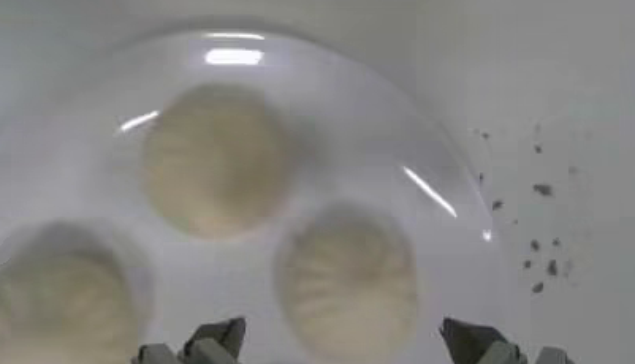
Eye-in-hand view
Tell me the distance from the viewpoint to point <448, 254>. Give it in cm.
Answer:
32.8 cm
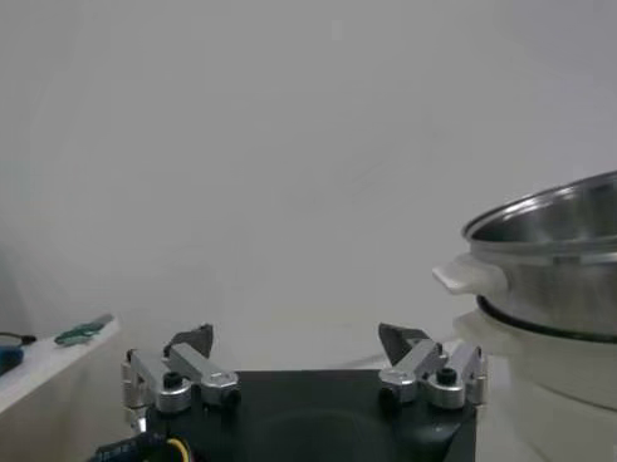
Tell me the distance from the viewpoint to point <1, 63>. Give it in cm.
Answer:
67.4 cm
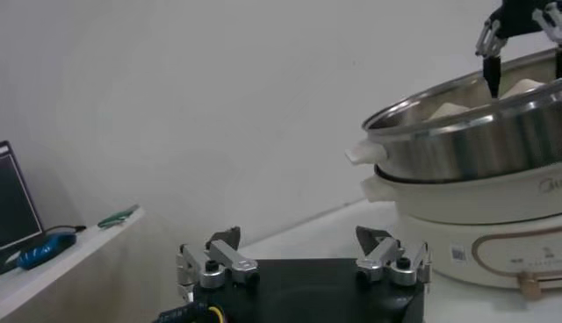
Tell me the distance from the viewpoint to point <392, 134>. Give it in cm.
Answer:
34.5 cm
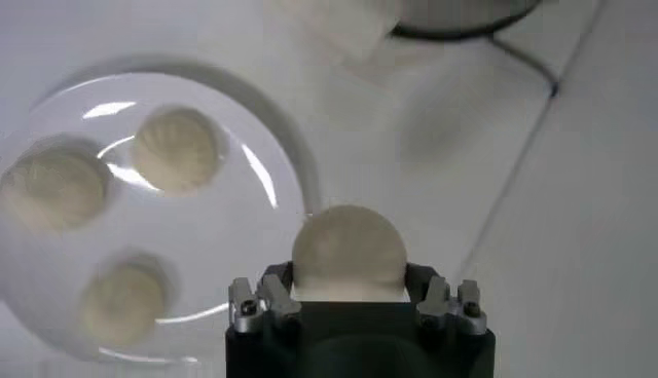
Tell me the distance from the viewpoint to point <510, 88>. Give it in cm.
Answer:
47.8 cm
